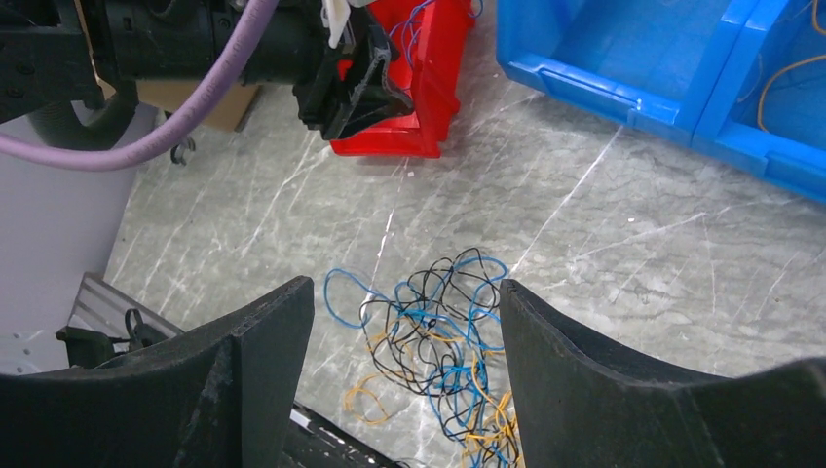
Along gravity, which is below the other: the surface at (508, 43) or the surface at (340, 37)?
surface at (508, 43)
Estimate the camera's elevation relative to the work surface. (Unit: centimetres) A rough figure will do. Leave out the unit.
35
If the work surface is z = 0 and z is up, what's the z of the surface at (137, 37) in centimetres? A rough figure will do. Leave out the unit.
25
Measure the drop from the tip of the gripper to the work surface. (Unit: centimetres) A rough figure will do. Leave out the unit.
22
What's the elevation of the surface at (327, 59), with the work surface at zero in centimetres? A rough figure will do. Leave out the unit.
18
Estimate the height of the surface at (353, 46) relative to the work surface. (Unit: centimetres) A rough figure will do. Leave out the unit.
17
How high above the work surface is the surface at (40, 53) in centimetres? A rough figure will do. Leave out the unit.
28
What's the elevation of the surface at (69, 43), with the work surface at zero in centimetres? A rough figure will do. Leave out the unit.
27
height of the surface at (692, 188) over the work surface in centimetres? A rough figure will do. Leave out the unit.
0
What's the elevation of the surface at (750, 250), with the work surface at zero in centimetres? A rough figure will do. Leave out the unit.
0
